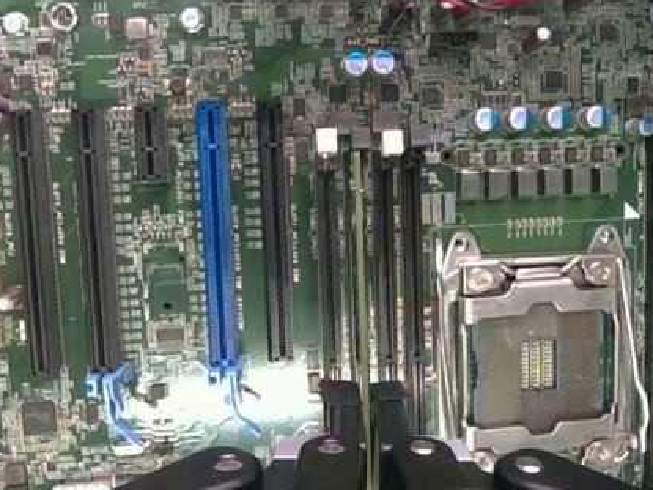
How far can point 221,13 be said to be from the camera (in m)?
0.213

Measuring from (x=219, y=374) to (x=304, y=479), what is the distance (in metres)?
0.123

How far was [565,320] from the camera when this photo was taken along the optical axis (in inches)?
9.13

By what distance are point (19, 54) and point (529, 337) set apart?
0.208 metres

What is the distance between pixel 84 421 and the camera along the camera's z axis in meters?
0.227

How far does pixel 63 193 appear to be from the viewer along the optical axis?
0.709 feet

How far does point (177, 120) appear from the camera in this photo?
21.6 centimetres

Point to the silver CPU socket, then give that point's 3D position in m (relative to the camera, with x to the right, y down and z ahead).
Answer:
(534, 345), at (0.078, 0.038, 0.233)

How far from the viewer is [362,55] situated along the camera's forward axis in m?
0.209

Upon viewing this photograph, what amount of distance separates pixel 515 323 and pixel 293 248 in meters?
0.087

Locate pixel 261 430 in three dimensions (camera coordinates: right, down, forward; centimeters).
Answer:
(-2.4, 6.8, 23.1)

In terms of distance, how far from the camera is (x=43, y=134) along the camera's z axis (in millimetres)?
211

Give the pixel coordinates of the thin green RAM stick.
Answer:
(361, 262)

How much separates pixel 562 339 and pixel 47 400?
19.0 centimetres

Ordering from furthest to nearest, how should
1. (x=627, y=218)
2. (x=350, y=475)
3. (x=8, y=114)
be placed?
1. (x=627, y=218)
2. (x=8, y=114)
3. (x=350, y=475)

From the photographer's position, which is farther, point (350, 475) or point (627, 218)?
point (627, 218)

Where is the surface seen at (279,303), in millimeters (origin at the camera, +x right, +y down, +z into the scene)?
(-17, 21, 225)

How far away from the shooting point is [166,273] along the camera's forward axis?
0.222 metres
